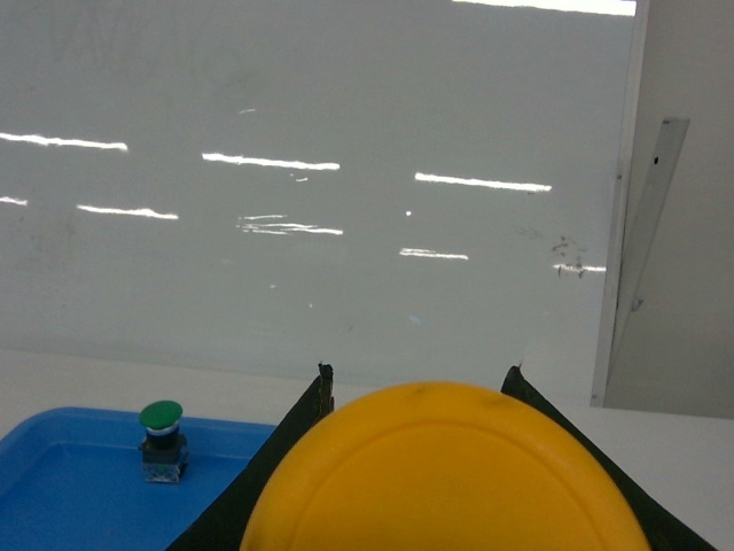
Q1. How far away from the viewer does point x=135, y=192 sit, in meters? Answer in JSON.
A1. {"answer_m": 0.641}

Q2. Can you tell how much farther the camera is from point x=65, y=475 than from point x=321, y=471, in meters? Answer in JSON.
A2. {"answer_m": 0.359}

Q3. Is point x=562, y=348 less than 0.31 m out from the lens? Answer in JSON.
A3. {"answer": false}

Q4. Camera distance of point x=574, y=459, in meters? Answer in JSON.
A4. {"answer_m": 0.074}

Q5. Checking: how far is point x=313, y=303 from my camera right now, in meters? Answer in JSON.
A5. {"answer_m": 0.649}

